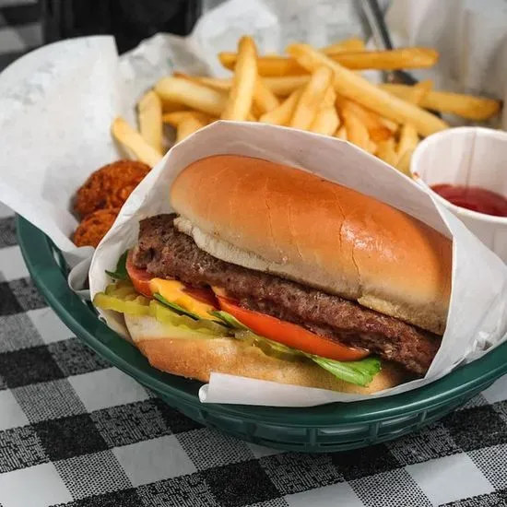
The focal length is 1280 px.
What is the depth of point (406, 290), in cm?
44.7
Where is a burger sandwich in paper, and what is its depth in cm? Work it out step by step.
Pixel: (282, 279)
Opposite edges: (119, 260), (448, 301)
Size in the image = √((448 − 119)² + (301 − 260)²) = 332 px
Real size ≈ 11.8 cm
Depth = focal length × real size / size in the image = 1280 × 11.8 / 332 = 45.5 cm
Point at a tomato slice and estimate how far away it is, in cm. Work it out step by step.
Pixel: (290, 333)
Opposite edges: (220, 307), (360, 359)
Size in the image = √((360 − 220)² + (359 − 307)²) = 149 px
Real size ≈ 5.3 cm
Depth = focal length × real size / size in the image = 1280 × 5.3 / 149 = 45.5 cm
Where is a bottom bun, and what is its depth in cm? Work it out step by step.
Pixel: (238, 359)
Opposite edges: (133, 337), (401, 382)
Size in the image = √((401 − 133)² + (382 − 337)²) = 272 px
Real size ≈ 9.7 cm
Depth = focal length × real size / size in the image = 1280 × 9.7 / 272 = 45.6 cm
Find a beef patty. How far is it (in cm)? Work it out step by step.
Pixel: (282, 298)
Opposite edges: (138, 242), (431, 356)
Size in the image = √((431 − 138)² + (356 − 242)²) = 314 px
Real size ≈ 11.2 cm
Depth = focal length × real size / size in the image = 1280 × 11.2 / 314 = 45.7 cm
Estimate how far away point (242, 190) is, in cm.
46.5
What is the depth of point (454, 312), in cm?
44.1
